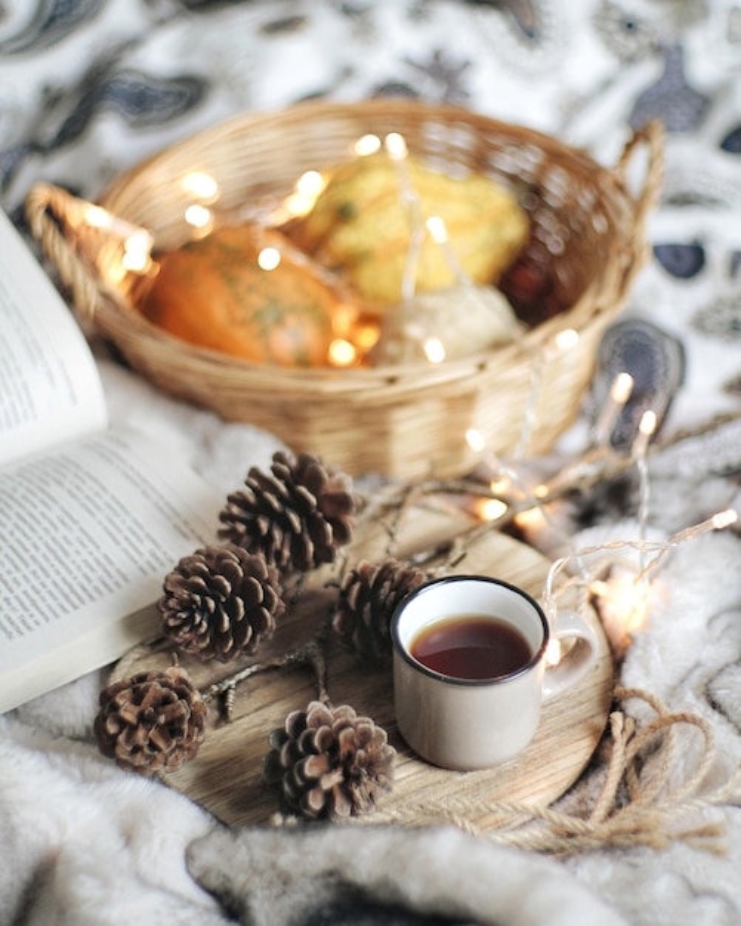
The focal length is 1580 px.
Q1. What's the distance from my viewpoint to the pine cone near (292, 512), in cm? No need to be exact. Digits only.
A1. 83

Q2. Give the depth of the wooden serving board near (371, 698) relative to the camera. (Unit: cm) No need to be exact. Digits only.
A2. 79

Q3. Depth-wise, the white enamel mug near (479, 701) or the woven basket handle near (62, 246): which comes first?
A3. white enamel mug

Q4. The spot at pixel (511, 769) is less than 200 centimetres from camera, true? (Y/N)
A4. Y.

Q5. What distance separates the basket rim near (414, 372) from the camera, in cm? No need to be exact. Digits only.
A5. 89

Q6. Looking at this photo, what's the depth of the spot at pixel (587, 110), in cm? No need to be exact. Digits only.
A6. 123

